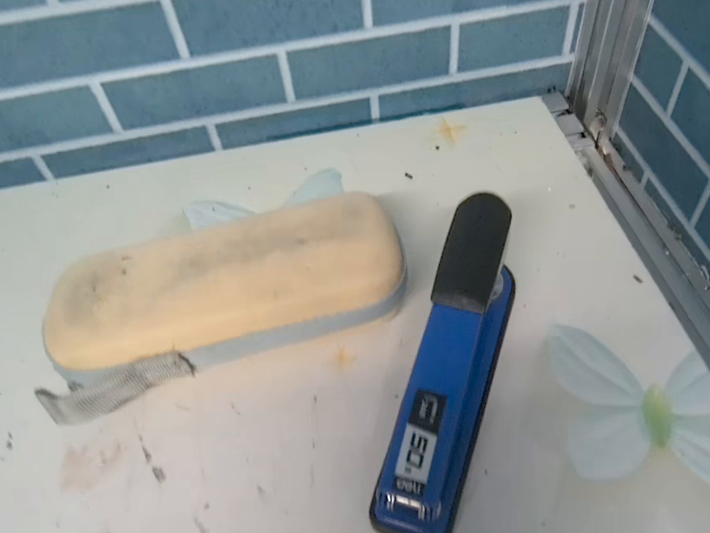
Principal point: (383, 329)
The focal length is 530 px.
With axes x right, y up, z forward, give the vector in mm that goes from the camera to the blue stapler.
(24, -18, 231)
